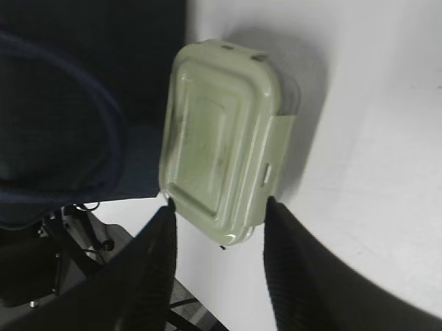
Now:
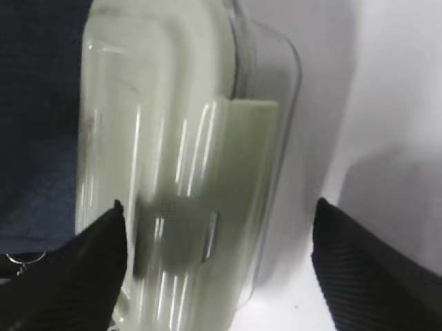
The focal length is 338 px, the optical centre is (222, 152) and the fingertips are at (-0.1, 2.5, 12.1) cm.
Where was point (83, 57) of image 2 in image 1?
[176, 82]
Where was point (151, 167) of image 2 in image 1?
[235, 145]
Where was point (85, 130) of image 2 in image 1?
[176, 122]
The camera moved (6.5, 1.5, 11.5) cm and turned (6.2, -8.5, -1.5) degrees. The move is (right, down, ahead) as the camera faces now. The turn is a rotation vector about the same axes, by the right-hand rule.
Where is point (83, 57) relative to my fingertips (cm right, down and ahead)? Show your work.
In image 1: (176, 82)
Lens distortion: small
With the camera's turn undone = (176, 82) rotated by (-6.2, 8.5, 1.5) degrees = (228, 119)
Parallax in x = 228 - 83 = 145 px
Pixels from centre = 228 - 222 = 6 px
Depth = (focal length * move right - pixels from centre * move ahead) / parallax = (338 * 6.5 - 6 * 11.5) / 145 = (2197 - 69) / 145 = 2128 / 145 = 14.7 cm
Right of the camera = (x - centre x) * depth / focal length = (83 - 222) * 14.7 / 338 = -6.0 cm
Down from the camera = (y - centre y) * depth / focal length = (57 - 152) * 14.7 / 338 = -4.1 cm
Offset = (right, down, depth) - fingertips = (-6.0, -4.1, 14.7) - (-0.1, 2.5, 12.1) = (-5.9, -6.6, 2.6) cm
Between the fingers? no
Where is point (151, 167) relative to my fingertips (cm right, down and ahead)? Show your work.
In image 1: (235, 145)
Lens distortion: small
With the camera's turn undone = (235, 145) rotated by (-6.2, 8.5, 1.5) degrees = (286, 183)
Parallax in x = 286 - 151 = 135 px
Pixels from centre = 286 - 222 = 64 px
Depth = (focal length * move right - pixels from centre * move ahead) / parallax = (338 * 6.5 - 64 * 11.5) / 135 = (2197 - 736) / 135 = 1461 / 135 = 10.8 cm
Right of the camera = (x - centre x) * depth / focal length = (151 - 222) * 10.8 / 338 = -2.3 cm
Down from the camera = (y - centre y) * depth / focal length = (167 - 152) * 10.8 / 338 = 0.5 cm
Offset = (right, down, depth) - fingertips = (-2.3, 0.5, 10.8) - (-0.1, 2.5, 12.1) = (-2.2, -2.0, -1.3) cm
Between the fingers? no
